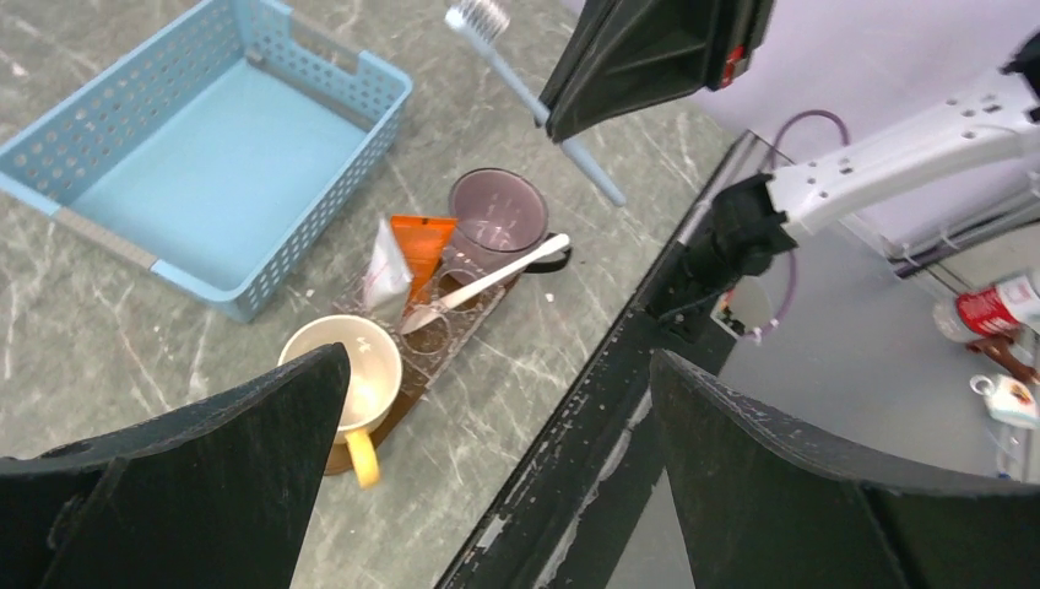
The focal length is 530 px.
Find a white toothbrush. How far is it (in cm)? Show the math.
Location: (557, 242)
Edge pixels: (399, 329), (568, 238)
Size in the image = sqrt((568 - 399)**2 + (329 - 238)**2) = 192 px
True size ~ 14.7 cm
Depth = focal length * true size / size in the image = 530 * 14.7 / 192 = 40.6 cm
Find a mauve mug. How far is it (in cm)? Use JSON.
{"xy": [496, 205], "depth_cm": 52.1}
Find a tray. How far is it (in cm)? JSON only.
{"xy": [200, 160], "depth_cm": 52.3}
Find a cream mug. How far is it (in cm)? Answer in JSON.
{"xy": [356, 428], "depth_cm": 34.5}
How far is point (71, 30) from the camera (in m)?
0.54
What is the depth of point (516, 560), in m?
0.46
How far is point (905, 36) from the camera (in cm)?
61.3
